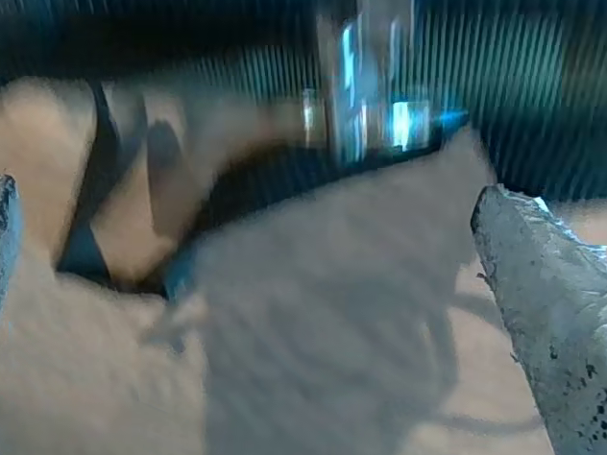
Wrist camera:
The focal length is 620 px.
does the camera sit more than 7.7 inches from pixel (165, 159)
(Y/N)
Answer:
Y
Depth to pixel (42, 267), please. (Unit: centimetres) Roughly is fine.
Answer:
30 centimetres
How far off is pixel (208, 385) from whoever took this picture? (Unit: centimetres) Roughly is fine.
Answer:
31 centimetres
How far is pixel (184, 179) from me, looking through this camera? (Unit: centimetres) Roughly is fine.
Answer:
26 centimetres
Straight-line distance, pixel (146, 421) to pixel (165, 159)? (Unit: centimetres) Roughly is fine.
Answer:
16 centimetres
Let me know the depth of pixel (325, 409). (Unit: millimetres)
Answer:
305 millimetres
